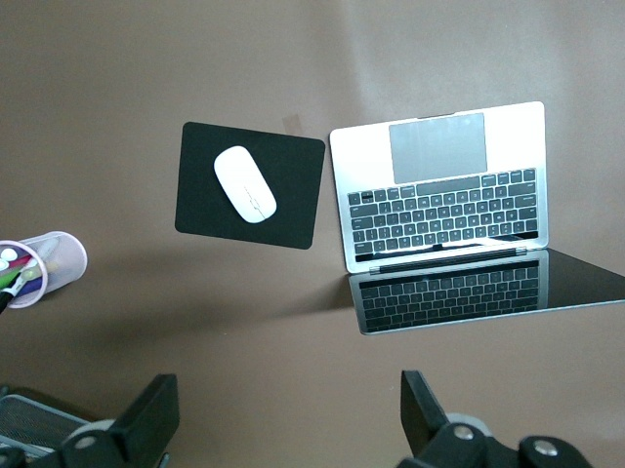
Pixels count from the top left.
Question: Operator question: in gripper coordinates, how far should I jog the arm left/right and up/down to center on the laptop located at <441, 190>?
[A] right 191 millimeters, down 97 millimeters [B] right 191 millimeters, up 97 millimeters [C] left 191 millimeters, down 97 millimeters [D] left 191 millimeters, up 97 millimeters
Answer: [B]

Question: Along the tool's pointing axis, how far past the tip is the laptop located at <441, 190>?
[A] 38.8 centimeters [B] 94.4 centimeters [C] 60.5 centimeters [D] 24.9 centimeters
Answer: [A]

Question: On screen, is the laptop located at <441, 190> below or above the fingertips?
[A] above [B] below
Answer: [A]

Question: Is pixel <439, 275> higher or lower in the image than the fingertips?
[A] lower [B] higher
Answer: [B]

